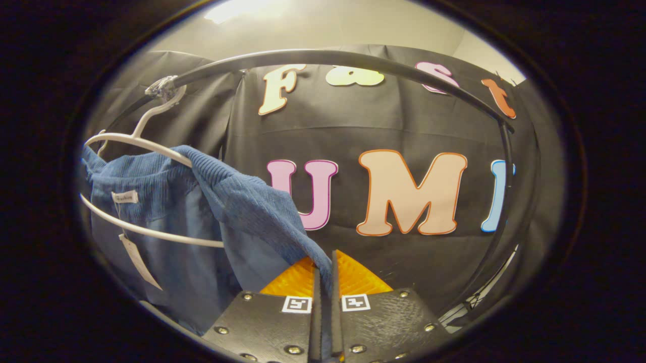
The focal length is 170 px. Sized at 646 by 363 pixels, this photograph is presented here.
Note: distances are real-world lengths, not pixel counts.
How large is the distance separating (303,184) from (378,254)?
1.230 feet

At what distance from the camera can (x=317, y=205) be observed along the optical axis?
1.733 ft

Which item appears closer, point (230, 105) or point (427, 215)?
point (427, 215)

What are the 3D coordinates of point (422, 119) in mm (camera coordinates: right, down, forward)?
(326, -252, 420)

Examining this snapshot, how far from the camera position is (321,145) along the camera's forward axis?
0.528 metres

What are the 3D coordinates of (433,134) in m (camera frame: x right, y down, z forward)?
(0.348, -0.184, 0.401)

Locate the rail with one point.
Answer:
[353, 60]

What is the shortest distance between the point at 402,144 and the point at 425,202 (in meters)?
0.209

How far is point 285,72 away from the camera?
642 mm

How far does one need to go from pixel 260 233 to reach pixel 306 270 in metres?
0.050

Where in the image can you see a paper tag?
[139, 259]

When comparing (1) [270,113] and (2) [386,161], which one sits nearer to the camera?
(2) [386,161]

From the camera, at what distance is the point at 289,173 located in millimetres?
575

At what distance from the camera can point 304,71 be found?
23.59 inches

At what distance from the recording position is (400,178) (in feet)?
1.379

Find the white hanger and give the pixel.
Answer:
[146,146]

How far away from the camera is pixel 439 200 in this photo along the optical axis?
1.279 feet

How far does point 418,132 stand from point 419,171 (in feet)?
0.468

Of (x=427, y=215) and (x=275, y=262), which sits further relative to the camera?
(x=427, y=215)

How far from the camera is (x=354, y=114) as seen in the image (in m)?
0.497
